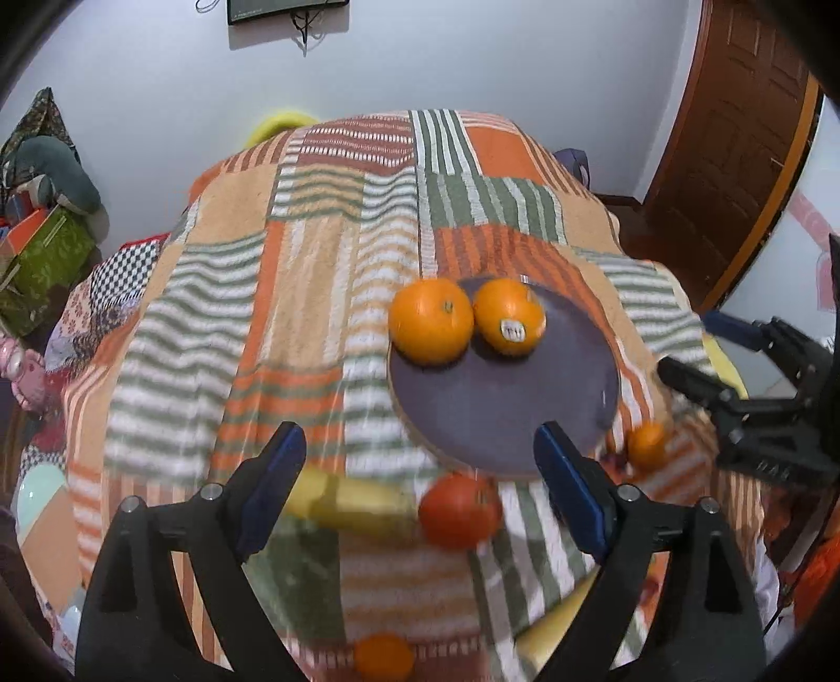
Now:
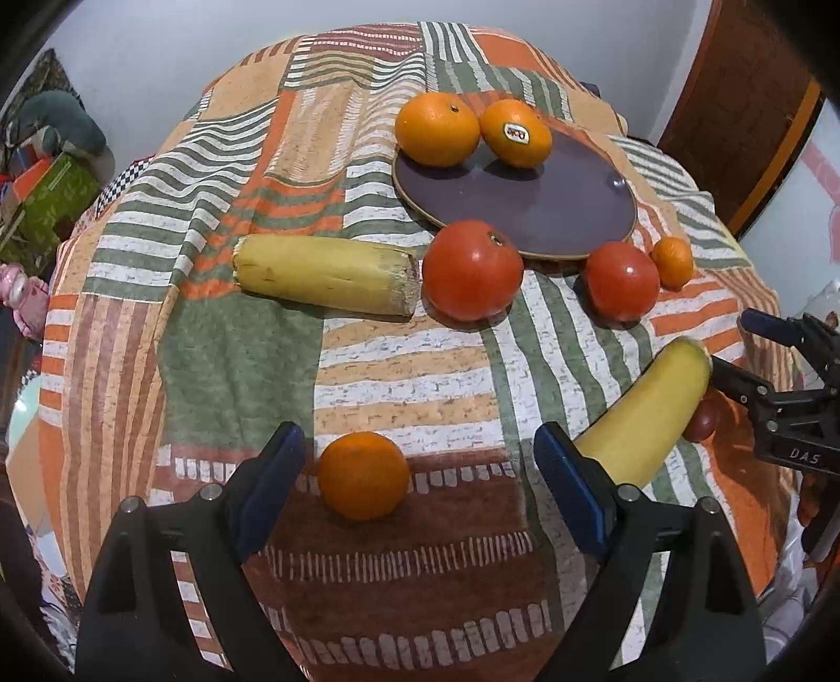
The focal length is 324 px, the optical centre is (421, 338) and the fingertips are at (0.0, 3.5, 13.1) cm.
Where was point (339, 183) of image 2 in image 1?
[337, 384]
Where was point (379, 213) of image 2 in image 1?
[378, 428]
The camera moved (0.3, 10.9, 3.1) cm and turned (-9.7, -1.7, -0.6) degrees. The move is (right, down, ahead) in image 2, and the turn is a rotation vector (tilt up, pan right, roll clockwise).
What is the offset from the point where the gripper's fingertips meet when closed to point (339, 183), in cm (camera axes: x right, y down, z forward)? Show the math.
Match in image 1: (337, 384)
Lens distortion: too large to triangulate
Depth ≈ 21.8 cm
Right of the camera ≈ -6.1 cm
Down from the camera ≈ -11.6 cm
Offset = (right, down, depth) - fingertips = (-6.1, -11.6, 21.8) - (0.0, 3.5, 13.1) = (-6.1, -15.1, 8.7) cm
Between the fingers? no
